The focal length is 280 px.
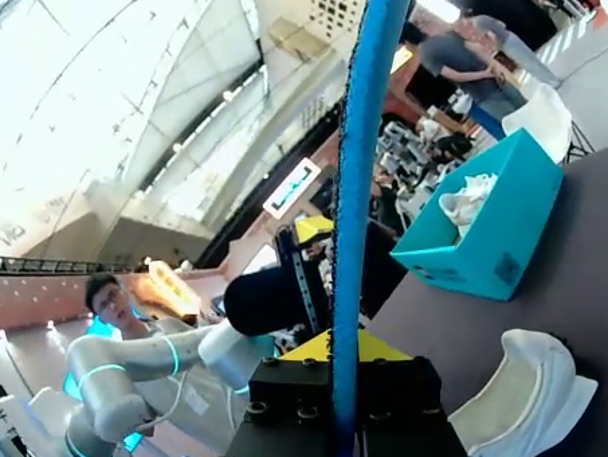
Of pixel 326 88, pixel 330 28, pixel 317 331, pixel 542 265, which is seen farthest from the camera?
pixel 326 88

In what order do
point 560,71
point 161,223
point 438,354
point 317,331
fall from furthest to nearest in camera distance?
point 161,223 > point 560,71 > point 438,354 > point 317,331

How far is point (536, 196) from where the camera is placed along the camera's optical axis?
0.37 metres

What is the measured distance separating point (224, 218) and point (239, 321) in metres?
7.76

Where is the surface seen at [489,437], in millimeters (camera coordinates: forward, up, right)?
(156, -187, 153)

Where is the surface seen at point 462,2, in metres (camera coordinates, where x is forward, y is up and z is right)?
(3.392, 4.315, 2.754)

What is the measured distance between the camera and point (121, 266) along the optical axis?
551.7 centimetres

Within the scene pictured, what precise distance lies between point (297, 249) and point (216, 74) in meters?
6.12

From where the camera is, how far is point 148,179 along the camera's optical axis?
546.8cm

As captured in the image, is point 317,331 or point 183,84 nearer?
point 317,331

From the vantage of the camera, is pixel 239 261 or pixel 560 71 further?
pixel 239 261

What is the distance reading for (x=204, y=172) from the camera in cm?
667.4

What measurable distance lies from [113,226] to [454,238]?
20.332ft

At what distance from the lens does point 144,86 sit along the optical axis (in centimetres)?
390.2

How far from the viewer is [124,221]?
5146 millimetres

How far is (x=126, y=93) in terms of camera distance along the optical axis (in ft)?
12.09

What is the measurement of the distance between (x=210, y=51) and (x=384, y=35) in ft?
19.43

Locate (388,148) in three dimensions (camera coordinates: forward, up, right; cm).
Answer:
(465.7, 140.9, 145.5)

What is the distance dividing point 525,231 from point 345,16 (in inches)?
244.53

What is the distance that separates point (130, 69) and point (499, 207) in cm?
504.4

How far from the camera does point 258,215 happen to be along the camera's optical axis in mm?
7641

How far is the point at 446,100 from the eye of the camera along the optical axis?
529.9cm

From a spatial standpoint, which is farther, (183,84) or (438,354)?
(183,84)
